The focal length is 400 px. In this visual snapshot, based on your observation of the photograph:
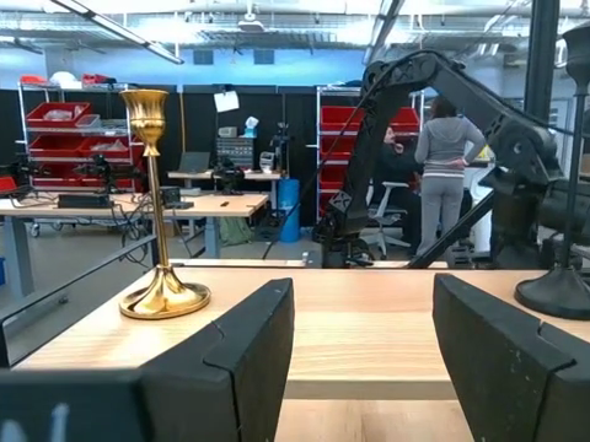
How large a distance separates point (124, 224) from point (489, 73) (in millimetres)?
4164

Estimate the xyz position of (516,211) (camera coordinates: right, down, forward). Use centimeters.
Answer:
(29.1, -1.2, 49.6)

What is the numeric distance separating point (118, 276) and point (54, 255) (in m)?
0.65

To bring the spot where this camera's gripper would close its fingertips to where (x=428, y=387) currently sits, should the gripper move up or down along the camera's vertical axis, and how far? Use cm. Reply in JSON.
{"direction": "down", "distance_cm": 6.9}

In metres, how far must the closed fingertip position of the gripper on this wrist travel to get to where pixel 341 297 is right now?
0.22

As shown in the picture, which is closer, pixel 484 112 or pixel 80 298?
pixel 484 112

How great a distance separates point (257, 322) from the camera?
0.08 m

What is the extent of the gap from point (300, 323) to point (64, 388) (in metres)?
0.25

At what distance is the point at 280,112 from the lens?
465.9 cm

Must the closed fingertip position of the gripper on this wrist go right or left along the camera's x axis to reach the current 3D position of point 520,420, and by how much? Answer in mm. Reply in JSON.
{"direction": "right", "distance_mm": 18}

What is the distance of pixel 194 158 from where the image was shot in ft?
13.99

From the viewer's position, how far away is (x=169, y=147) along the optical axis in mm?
4735

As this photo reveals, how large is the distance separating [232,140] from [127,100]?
13.975 feet

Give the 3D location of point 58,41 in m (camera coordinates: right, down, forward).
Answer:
(-2.758, -2.112, 4.904)

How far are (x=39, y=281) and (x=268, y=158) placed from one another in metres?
2.36

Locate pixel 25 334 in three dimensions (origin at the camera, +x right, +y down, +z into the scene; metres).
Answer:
(-1.618, 0.686, 2.525)

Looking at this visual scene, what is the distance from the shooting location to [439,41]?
171.53 inches

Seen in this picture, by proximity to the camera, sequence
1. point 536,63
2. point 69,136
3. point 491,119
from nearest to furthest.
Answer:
point 491,119 < point 536,63 < point 69,136

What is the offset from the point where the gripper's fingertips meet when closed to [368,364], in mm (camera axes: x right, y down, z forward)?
(22, 62, 115)

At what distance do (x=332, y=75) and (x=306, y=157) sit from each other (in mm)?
1093

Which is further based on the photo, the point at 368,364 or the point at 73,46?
the point at 73,46

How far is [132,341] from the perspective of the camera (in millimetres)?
259

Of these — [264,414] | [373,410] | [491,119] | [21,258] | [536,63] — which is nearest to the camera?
[264,414]

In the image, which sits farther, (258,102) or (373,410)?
(258,102)

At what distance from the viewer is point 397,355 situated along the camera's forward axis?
0.23 metres

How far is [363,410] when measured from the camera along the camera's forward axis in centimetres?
39.9

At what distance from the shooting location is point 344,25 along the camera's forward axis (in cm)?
443.0
